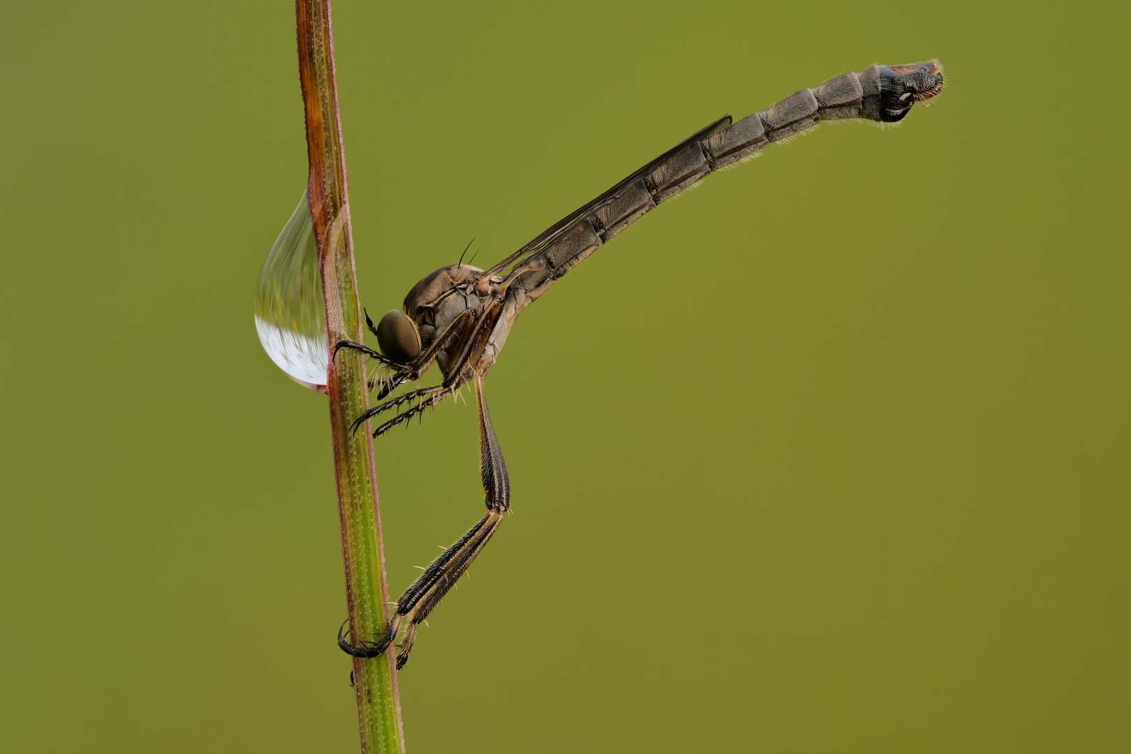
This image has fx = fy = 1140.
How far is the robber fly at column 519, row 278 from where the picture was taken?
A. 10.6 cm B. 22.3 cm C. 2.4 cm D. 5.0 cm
C

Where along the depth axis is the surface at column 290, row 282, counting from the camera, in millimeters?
17 mm.

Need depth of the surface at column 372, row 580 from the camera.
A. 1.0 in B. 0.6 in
B

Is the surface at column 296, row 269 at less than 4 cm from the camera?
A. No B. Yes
B

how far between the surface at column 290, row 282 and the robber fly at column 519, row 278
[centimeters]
0.8 cm.

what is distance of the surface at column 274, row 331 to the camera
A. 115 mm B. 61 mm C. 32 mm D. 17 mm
D

